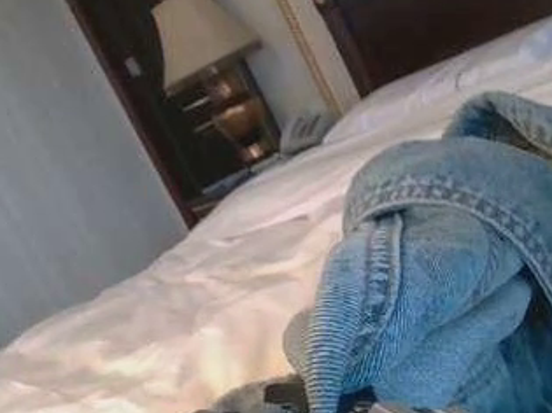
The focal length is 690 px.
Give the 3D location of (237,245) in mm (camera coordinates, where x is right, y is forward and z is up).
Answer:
(-79, 1419, -83)

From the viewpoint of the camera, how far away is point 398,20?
2.26 m

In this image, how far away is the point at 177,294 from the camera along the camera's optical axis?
1239 mm

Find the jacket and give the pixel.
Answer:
[484,247]

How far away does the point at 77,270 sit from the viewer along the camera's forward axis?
3605mm

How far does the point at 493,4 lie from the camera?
2.00 m

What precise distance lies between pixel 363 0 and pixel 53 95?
2.01m

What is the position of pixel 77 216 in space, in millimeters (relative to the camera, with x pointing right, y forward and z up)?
(-1048, 3654, -55)

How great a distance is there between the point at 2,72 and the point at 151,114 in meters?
0.78

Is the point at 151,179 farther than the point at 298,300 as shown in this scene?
Yes

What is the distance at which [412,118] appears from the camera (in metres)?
1.36

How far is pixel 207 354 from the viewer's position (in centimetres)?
77.5

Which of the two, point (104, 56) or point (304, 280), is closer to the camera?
point (304, 280)

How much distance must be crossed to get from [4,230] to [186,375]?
9.683ft

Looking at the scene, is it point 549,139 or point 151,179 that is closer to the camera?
point 549,139

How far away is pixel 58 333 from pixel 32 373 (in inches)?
8.83

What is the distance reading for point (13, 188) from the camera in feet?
11.43

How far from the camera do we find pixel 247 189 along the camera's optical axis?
66.49 inches
